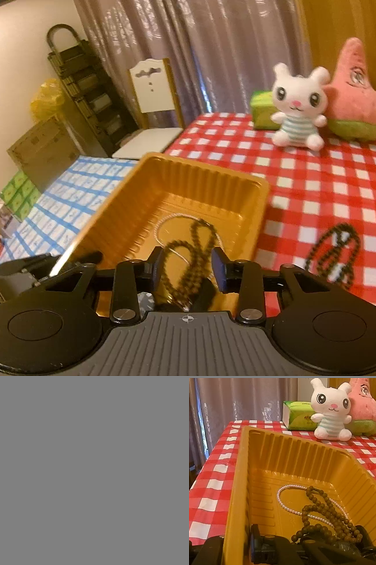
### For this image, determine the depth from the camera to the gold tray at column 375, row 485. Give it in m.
about 0.248 metres

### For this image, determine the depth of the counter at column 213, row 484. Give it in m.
about 0.316 metres

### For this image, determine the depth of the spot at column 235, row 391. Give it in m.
about 1.371 metres

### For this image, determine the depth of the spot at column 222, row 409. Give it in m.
about 1.442 metres

